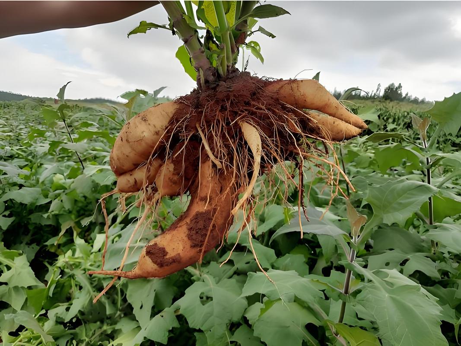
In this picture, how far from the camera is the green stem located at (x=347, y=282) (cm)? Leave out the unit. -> 61.1
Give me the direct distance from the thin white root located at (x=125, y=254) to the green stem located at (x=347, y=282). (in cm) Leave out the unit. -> 36.4
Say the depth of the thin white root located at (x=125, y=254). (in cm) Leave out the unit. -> 66.6
